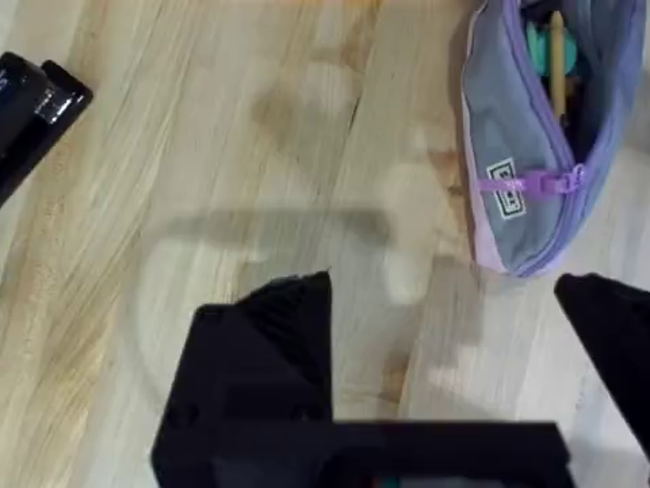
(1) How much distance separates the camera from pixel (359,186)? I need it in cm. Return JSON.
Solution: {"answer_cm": 39.1}
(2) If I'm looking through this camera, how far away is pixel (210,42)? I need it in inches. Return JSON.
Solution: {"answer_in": 15.6}
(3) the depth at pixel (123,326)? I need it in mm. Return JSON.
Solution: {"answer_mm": 380}
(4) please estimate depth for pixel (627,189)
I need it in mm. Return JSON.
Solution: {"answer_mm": 397}
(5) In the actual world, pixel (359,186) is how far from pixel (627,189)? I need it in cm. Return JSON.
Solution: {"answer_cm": 21.8}
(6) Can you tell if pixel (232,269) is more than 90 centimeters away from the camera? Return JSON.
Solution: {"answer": false}
